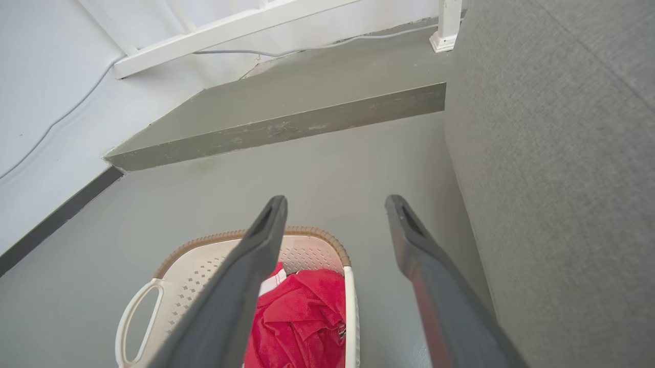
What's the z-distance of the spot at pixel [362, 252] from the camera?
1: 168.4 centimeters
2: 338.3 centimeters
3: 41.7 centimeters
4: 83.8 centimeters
3

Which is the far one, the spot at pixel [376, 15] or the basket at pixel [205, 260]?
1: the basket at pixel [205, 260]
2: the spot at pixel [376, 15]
2

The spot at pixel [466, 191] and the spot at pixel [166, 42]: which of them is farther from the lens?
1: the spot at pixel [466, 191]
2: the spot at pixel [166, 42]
2

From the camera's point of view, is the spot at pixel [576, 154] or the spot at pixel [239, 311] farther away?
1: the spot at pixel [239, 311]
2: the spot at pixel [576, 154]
2

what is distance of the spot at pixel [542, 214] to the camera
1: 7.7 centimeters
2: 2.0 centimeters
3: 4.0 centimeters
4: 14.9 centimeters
4

